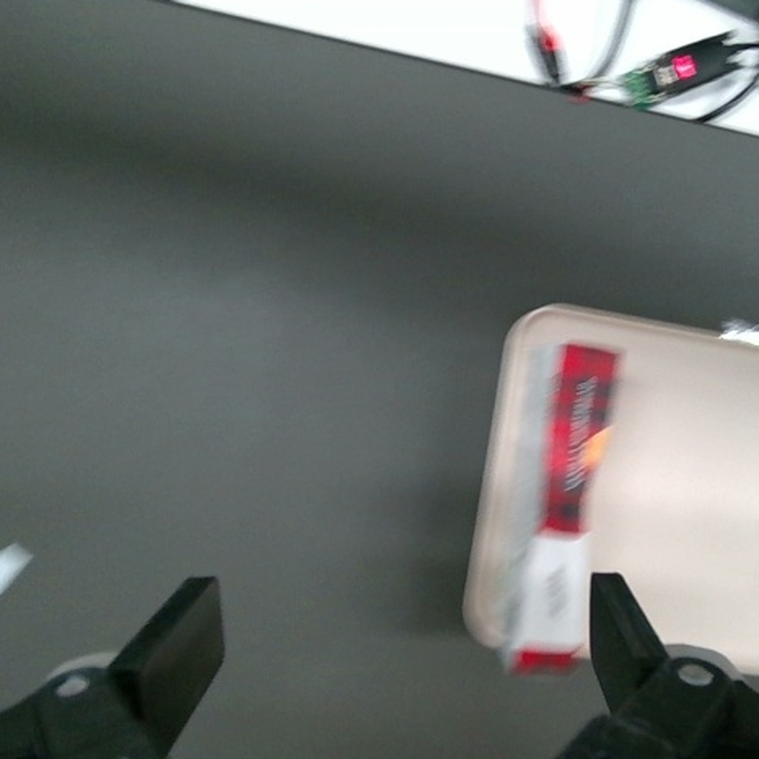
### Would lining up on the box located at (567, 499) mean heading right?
yep

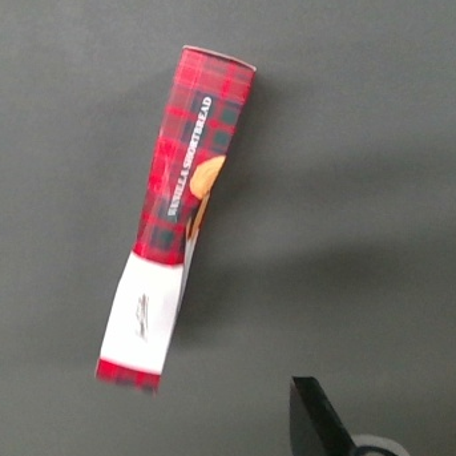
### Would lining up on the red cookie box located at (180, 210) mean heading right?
yep

